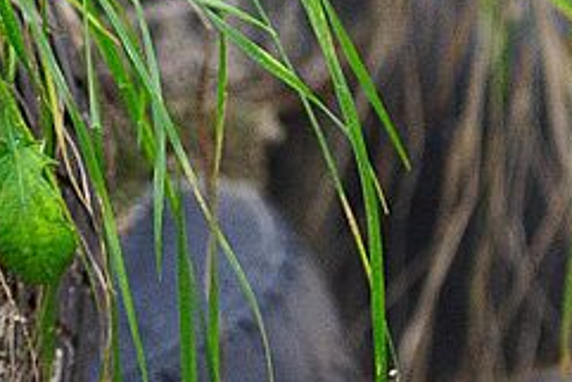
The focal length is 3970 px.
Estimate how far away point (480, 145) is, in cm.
155.6
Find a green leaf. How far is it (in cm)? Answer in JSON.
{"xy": [27, 209], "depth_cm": 105.2}
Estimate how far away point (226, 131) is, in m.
1.399
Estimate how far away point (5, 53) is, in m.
1.086
